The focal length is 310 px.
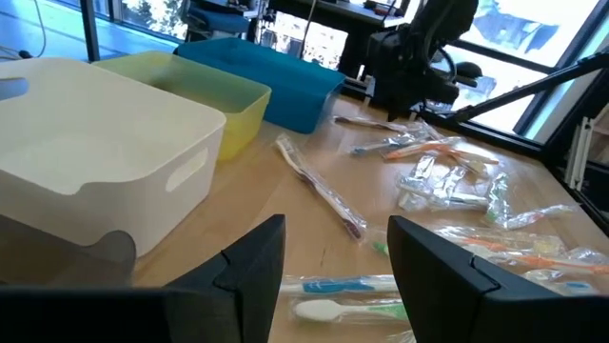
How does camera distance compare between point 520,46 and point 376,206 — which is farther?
point 520,46

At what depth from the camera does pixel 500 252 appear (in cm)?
33.7

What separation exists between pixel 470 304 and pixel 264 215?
0.853 feet

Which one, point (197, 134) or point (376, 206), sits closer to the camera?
point (197, 134)

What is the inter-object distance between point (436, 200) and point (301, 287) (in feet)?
0.714

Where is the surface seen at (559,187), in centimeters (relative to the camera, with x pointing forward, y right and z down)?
(57.5, 47.5, 2.4)

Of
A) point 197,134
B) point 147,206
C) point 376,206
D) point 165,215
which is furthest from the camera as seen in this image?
point 376,206

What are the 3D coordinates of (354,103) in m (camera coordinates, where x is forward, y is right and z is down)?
(0.686, 0.105, -0.159)

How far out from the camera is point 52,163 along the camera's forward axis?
0.962ft

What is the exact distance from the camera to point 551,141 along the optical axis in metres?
0.647

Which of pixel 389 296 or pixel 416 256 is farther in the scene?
pixel 389 296

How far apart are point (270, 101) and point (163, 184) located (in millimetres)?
286

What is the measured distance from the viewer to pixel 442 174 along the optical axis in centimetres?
48.4

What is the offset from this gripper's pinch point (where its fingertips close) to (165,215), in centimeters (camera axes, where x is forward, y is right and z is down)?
(12.9, -12.0, 1.3)

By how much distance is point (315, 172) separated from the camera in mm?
395

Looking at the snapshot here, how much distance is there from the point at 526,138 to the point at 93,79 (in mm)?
829

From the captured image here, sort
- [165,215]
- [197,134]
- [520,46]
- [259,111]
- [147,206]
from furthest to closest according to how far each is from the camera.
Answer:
1. [520,46]
2. [259,111]
3. [197,134]
4. [165,215]
5. [147,206]

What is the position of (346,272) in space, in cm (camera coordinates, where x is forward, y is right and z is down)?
(27.4, 3.5, 8.7)

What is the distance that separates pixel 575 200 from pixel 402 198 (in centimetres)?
40.0

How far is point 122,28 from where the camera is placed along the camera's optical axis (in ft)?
11.247

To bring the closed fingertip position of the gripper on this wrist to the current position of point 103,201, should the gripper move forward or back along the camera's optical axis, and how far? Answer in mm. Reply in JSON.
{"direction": "forward", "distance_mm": 80}

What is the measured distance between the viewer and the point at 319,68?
0.612m

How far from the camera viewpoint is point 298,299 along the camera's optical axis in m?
0.231

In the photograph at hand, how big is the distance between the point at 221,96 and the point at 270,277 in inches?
16.20

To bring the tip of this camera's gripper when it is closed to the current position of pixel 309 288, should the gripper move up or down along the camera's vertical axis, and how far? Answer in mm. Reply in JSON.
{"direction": "down", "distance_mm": 69}

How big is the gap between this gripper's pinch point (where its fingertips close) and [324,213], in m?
0.227

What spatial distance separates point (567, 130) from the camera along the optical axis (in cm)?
62.4
